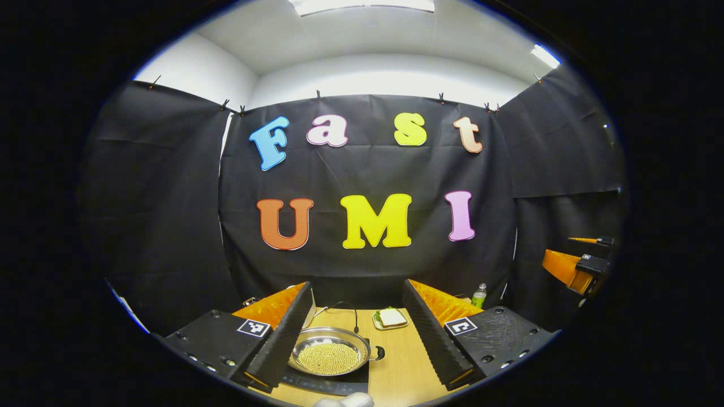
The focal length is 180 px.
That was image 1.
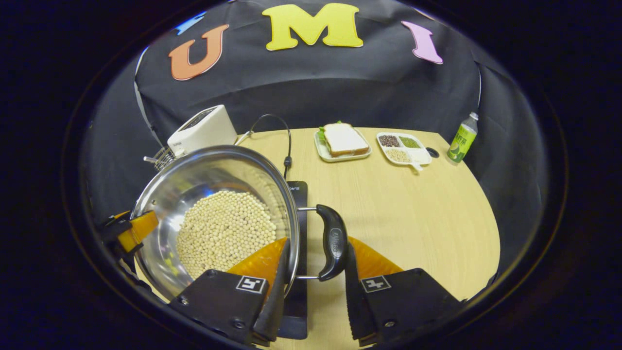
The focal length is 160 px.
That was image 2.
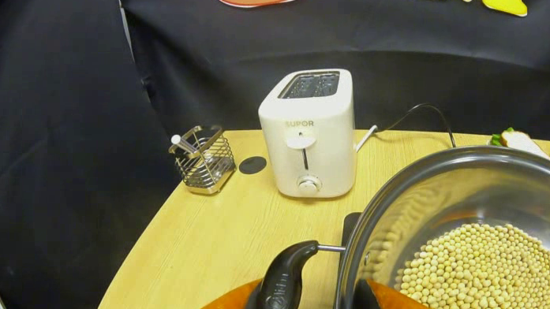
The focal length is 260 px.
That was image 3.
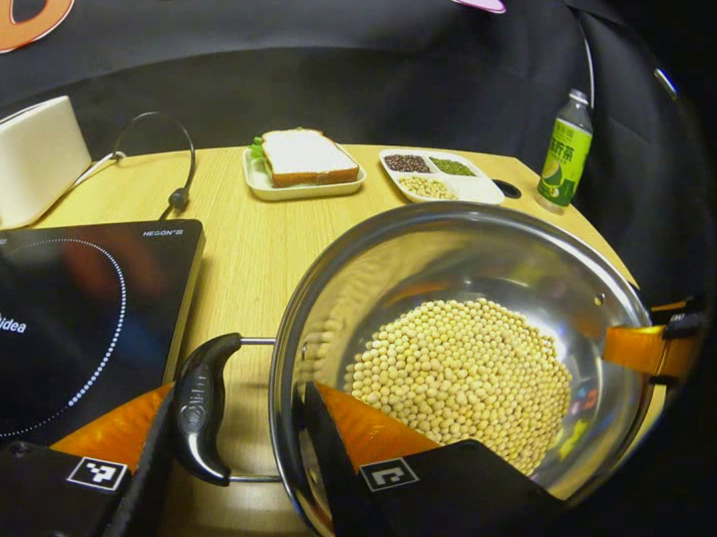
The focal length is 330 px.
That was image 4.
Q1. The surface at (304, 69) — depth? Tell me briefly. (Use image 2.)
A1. Estimated at 439 mm.

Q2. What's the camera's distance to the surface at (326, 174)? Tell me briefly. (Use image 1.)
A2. About 878 mm from the camera.

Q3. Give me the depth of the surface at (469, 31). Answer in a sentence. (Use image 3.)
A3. That's 378 mm.

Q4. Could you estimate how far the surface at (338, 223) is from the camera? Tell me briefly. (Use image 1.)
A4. 866 mm or so.

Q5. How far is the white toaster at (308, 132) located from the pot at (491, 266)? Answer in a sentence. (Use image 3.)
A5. My estimate is 245 mm.

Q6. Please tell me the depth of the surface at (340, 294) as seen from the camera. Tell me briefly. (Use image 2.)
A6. Around 187 mm.

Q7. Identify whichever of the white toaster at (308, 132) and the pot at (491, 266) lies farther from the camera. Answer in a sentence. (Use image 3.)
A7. It's the white toaster.

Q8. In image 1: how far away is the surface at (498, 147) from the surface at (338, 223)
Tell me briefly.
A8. About 1122 mm, straight-line.

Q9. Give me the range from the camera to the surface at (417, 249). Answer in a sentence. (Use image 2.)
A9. It's 229 mm away.

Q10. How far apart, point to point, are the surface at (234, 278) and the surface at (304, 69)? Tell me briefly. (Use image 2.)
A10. 642 mm or so.

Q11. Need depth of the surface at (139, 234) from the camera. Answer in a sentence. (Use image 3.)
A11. I'd say 639 mm.

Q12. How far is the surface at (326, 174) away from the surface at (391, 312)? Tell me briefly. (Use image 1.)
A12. approx 804 mm

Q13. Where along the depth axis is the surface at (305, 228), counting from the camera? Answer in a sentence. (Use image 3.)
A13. Its depth is about 312 mm.

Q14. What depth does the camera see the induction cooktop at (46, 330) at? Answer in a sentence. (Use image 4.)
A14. Its depth is about 117 mm.

